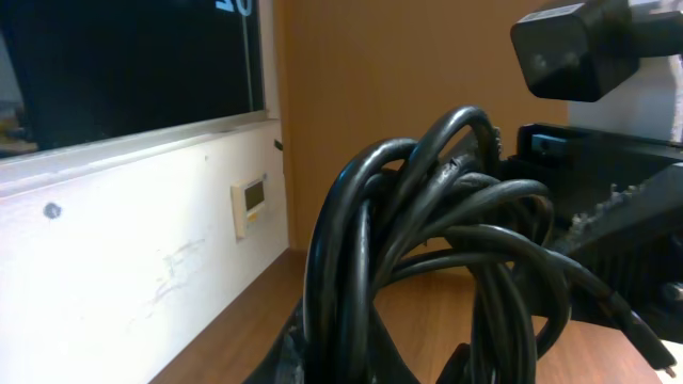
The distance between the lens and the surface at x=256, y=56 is 87.1 centimetres.
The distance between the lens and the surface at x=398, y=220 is 8.6 centimetres.
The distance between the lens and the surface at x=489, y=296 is 11.4 centimetres.
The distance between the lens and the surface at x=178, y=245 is 60.8 centimetres.
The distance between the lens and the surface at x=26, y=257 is 38.7 centimetres.
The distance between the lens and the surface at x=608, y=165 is 15.5 centimetres.
